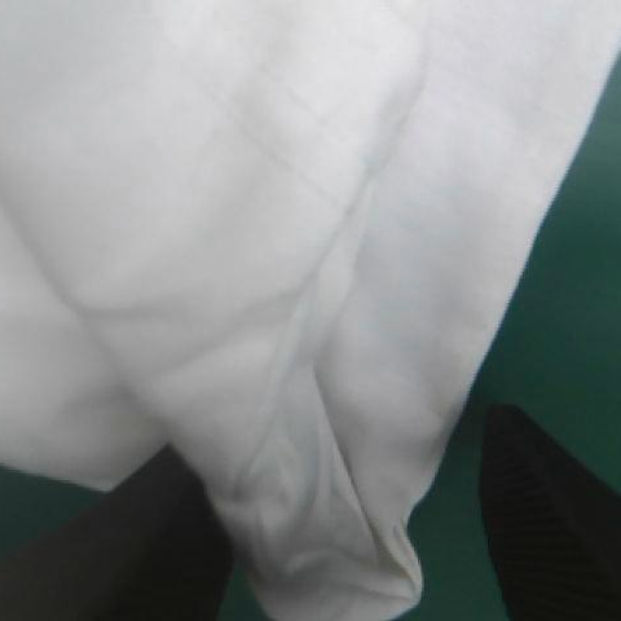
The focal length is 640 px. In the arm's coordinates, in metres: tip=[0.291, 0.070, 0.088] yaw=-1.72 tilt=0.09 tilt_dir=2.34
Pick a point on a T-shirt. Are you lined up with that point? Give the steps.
T-shirt: at (334, 545)
Spot straight below the gripper: (364, 439)
Offset right in the picture ≈ -0.005 m
Offset up in the picture ≈ -0.019 m
Picture right, in the arm's axes = (cos(yaw), sin(yaw)) = (cos(-1.72), sin(-1.72)) = (-0.149, -0.989)
Picture up, in the arm's axes = (-sin(yaw), cos(yaw)) = (0.989, -0.149)
Move = offset right × picture right + offset up × picture up = -0.005 × (-0.149, -0.989) + (-0.019) × (0.989, -0.149) = (-0.018, 0.008) m
Target = tip + move = (0.291, 0.070) + (-0.018, 0.008) = (0.273, 0.078) m
Distance to move = √((-0.018)² + 0.008²) = 0.01970 m
Lined up (within 0.02 m)? 0.01970 < 0.02, so yes
